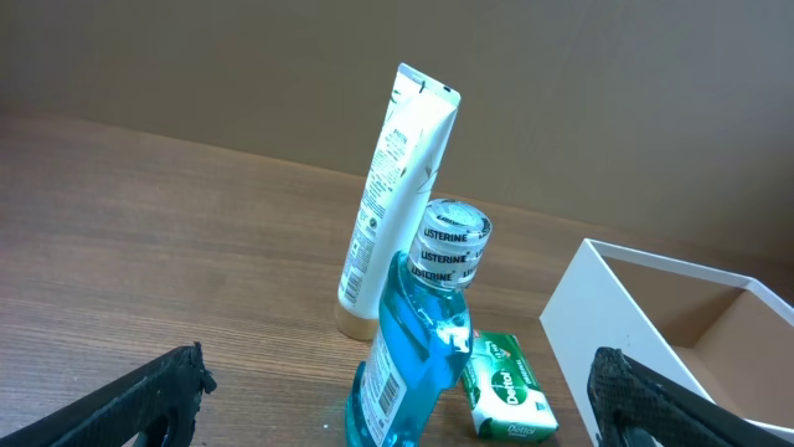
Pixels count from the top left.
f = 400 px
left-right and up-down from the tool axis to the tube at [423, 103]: 1.7cm right / 2.9cm up
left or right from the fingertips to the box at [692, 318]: right
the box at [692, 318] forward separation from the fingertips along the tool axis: 26.1cm
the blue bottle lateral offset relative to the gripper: 1.1cm right
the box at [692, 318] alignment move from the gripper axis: 30.8cm right / 19.9cm down
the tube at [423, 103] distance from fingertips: 19.5cm
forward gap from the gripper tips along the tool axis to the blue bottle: 7.0cm
